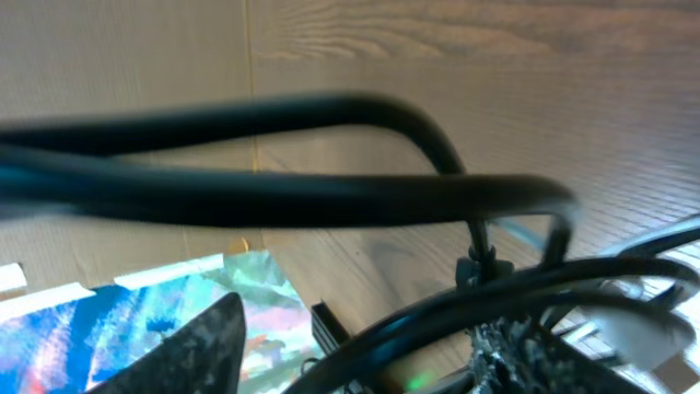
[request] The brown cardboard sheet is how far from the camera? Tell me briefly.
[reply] The distance between the lens and the brown cardboard sheet is 0.612m.
